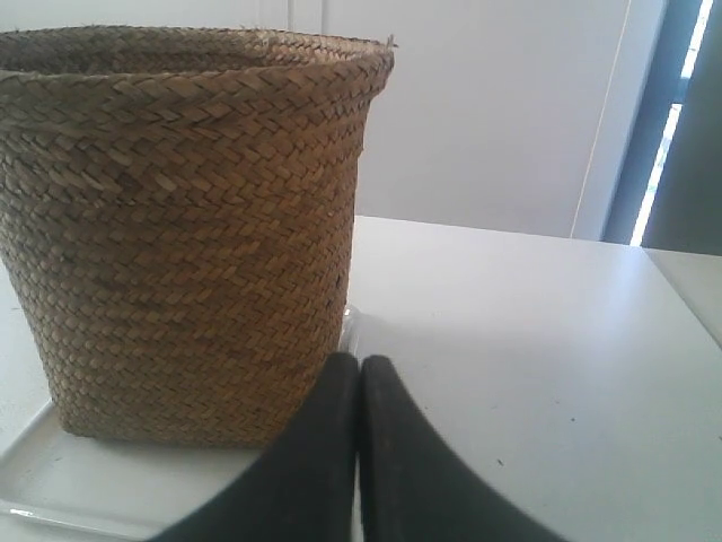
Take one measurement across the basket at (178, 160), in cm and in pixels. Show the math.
Actual span ≈ 31.5 cm
Opposite edges: (187, 443), (197, 29)
Span in pixels = √((197 - 187)² + (443 - 29)²) = 414 px
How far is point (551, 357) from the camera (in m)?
0.474
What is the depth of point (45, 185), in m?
0.255
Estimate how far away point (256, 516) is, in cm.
6.5
